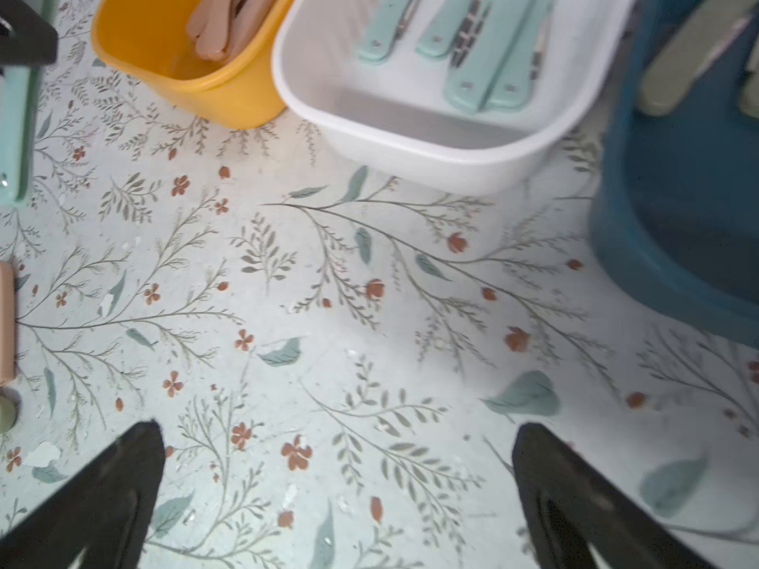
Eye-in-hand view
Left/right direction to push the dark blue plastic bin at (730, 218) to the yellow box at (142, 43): left.
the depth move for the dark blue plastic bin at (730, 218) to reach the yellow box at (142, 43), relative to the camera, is farther
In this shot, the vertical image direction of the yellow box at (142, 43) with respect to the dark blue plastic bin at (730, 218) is up.
